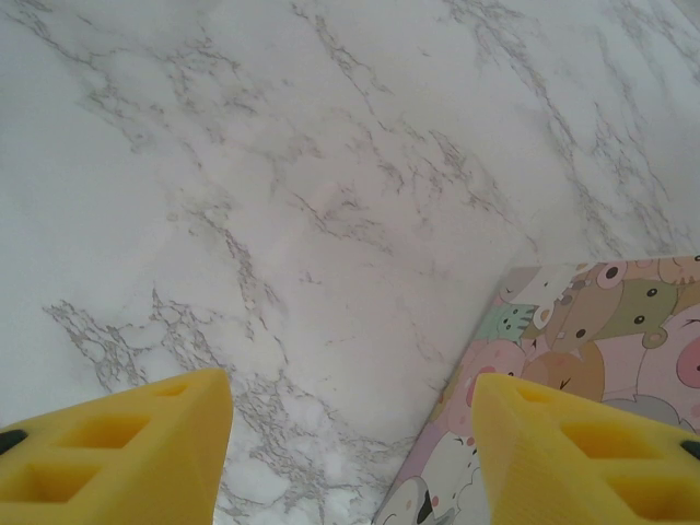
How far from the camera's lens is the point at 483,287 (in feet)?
1.088

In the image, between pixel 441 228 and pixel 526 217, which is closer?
pixel 441 228

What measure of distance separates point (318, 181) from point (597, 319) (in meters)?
0.193

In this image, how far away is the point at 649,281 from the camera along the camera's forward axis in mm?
212

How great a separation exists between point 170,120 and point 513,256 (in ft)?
0.898

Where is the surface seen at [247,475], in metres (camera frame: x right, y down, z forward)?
(-0.062, 0.131, 0.260)

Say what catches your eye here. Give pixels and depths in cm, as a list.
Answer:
- cartoon-animal-print bag [580, 362]: 21.9 cm

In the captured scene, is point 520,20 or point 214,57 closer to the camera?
point 214,57

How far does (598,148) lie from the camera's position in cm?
39.2

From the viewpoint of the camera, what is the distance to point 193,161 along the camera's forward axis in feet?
0.904

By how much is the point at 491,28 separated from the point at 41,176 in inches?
14.35

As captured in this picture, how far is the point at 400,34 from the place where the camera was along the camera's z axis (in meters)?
0.340

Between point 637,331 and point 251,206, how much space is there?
230 mm

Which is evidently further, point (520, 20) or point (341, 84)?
point (520, 20)

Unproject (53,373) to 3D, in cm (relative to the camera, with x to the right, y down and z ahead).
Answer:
(-16.5, 6.3, 23.6)

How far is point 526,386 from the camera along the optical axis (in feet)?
0.272

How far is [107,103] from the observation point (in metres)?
0.264

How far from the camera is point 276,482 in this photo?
0.265 meters
